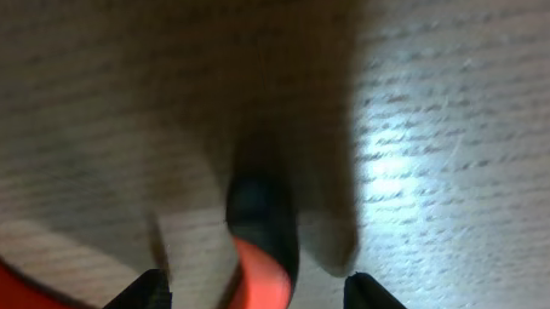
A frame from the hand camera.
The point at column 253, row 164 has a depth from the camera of 7.8 cm.
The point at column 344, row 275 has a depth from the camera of 10.1 cm.
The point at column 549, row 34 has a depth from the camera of 6.6 cm.
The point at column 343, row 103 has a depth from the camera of 7.1 cm.
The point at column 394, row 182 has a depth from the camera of 8.3 cm.
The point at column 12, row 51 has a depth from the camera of 6.2 cm.
